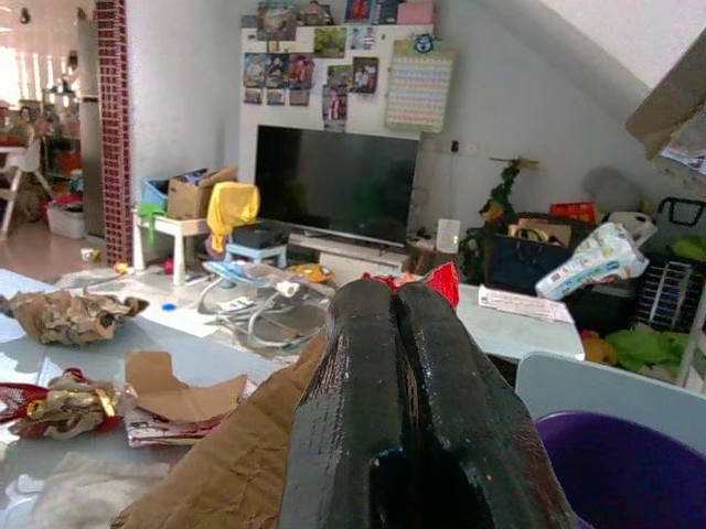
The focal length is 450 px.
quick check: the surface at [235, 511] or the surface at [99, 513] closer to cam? It's the surface at [235, 511].
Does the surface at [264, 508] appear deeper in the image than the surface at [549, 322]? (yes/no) No
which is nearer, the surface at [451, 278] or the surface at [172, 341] The surface at [451, 278].
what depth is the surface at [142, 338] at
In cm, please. Roughly 49.3 cm.
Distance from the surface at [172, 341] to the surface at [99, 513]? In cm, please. Around 24.8 cm.
